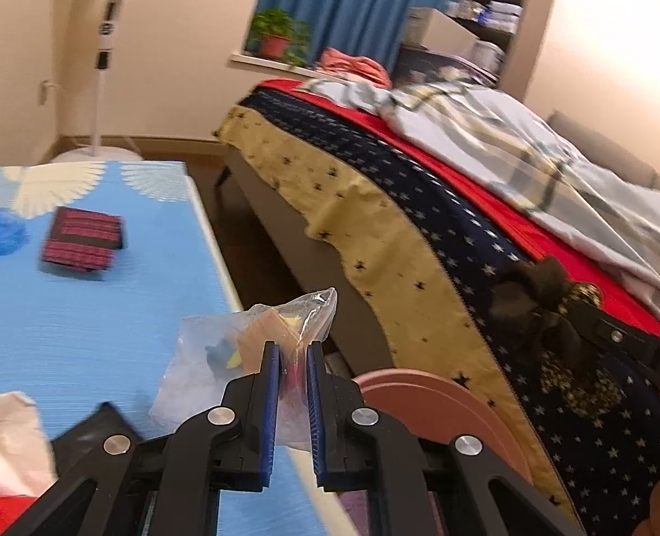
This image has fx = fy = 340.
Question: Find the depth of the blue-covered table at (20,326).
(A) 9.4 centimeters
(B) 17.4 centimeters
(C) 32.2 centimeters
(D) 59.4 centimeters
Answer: (B)

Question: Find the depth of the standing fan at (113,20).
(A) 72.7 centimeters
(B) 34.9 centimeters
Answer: (A)

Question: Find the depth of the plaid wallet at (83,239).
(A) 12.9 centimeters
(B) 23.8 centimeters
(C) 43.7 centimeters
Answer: (B)

